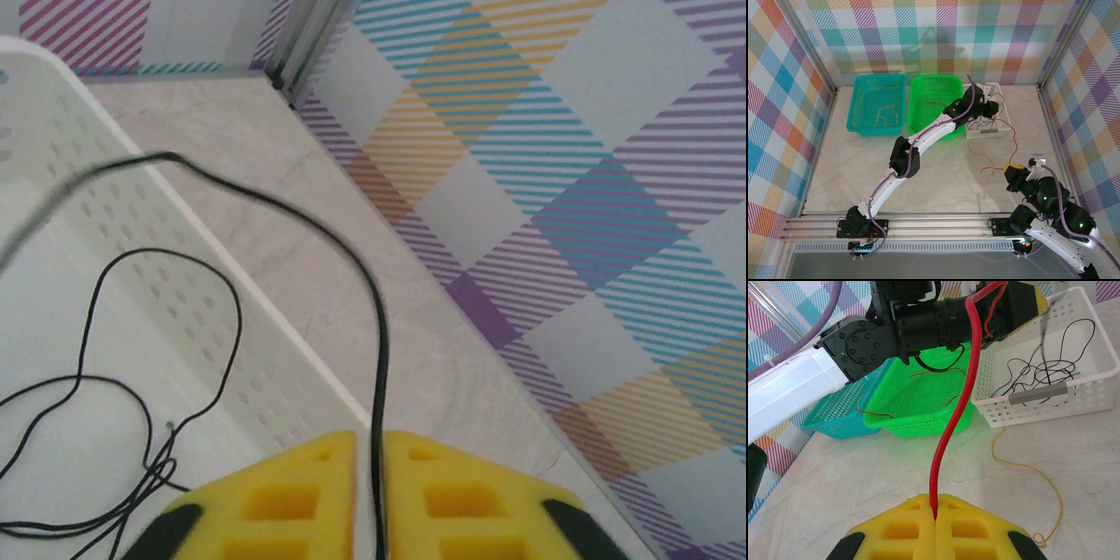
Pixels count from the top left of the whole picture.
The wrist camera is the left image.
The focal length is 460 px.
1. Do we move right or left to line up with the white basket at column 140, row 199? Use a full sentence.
The side of the gripper that the white basket at column 140, row 199 is on is the left.
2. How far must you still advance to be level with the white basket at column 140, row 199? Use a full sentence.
In the gripper's forward direction, the gap from the tips to the white basket at column 140, row 199 measures 0.146 meters.
